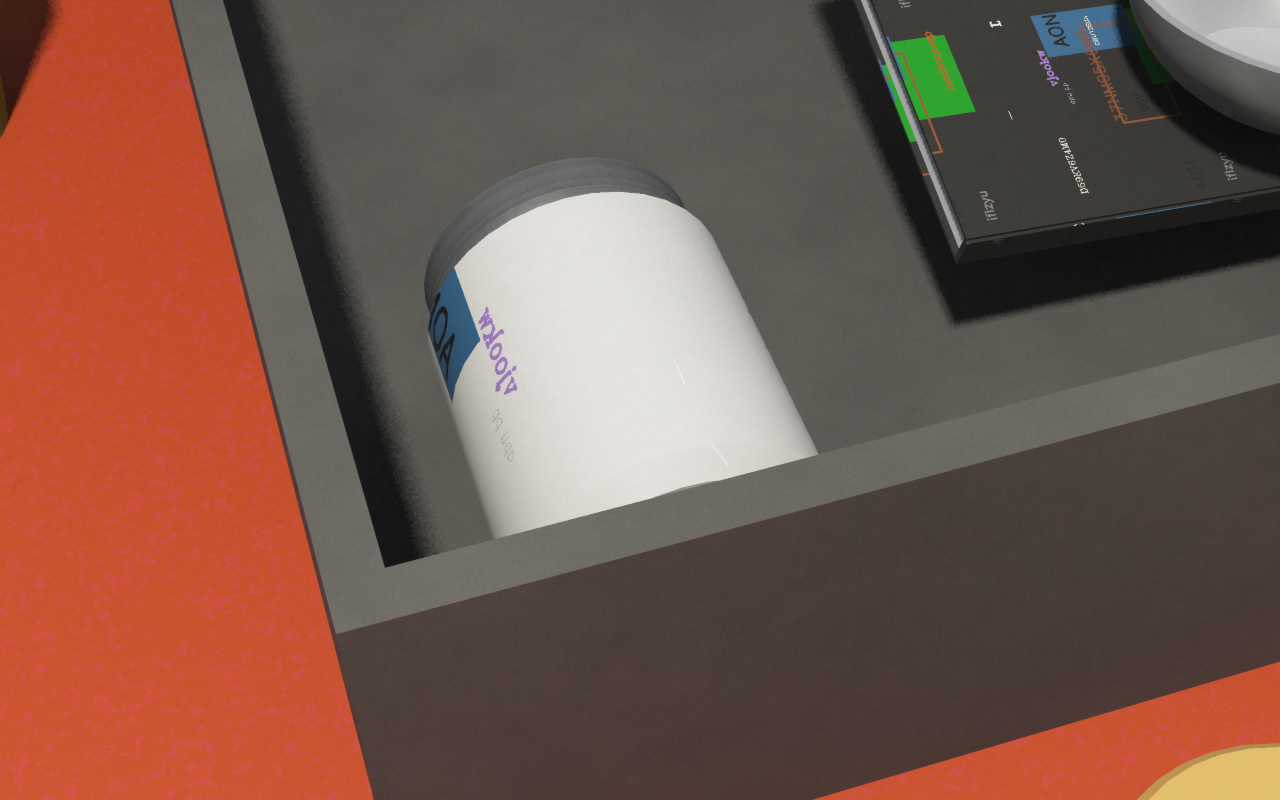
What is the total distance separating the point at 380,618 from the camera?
37.8 centimetres

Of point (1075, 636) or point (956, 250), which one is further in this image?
point (956, 250)

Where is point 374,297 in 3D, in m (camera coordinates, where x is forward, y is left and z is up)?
(0.597, 0.080, 0.031)

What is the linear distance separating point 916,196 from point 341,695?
0.801ft

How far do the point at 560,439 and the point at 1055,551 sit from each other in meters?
0.116

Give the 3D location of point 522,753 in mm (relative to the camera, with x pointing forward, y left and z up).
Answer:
(428, 26, -77)

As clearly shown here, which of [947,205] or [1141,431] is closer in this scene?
[1141,431]

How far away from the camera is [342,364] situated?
579mm

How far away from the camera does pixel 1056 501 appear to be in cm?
42.0

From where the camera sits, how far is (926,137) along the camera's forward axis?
535mm

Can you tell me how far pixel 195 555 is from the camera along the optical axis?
21.19 inches

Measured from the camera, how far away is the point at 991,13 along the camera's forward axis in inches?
22.00

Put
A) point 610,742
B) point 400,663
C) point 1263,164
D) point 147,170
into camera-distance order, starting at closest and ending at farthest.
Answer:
point 400,663 → point 610,742 → point 1263,164 → point 147,170

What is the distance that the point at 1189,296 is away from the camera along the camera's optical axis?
0.591m

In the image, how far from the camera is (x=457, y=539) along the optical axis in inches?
21.11

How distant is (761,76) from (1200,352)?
6.97 inches

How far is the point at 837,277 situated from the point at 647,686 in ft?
0.687
